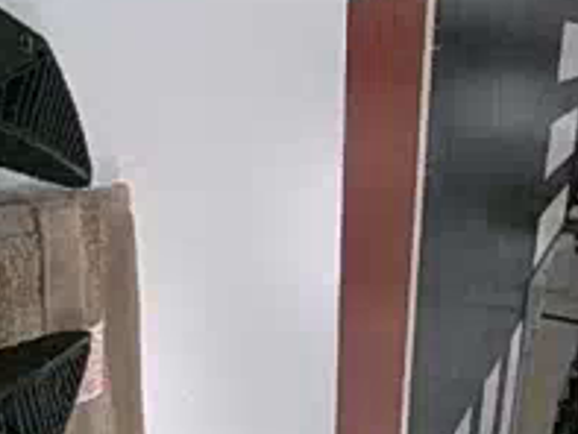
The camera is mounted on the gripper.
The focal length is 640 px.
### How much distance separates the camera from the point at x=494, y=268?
By my estimate, the point at x=494, y=268 is 4.80 metres from the camera.

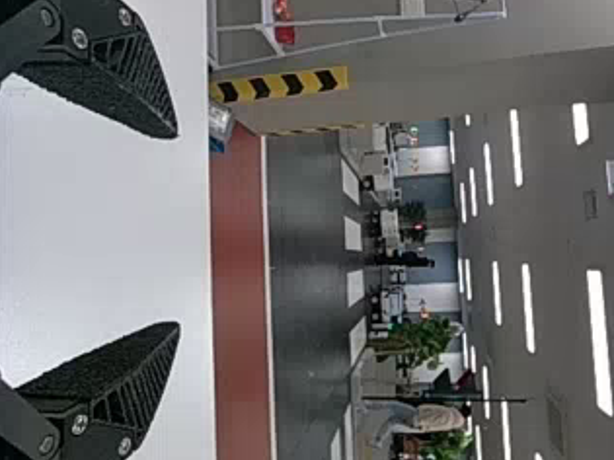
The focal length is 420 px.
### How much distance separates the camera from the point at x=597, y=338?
By my estimate, the point at x=597, y=338 is 3.54 metres from the camera.

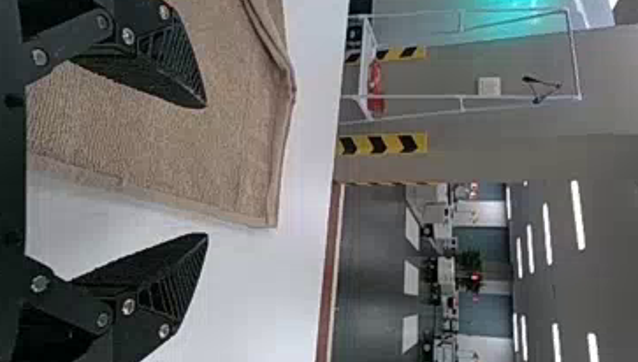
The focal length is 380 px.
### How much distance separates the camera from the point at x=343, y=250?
By my estimate, the point at x=343, y=250 is 3.40 metres from the camera.

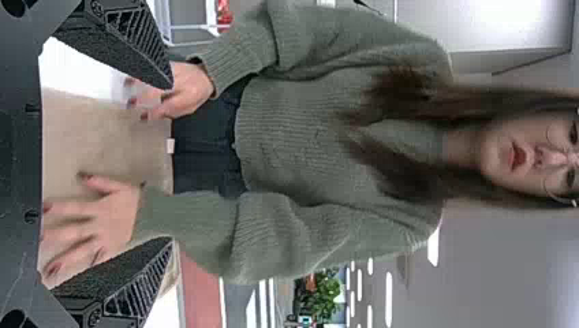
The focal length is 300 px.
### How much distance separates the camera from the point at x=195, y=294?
By my estimate, the point at x=195, y=294 is 2.73 metres from the camera.

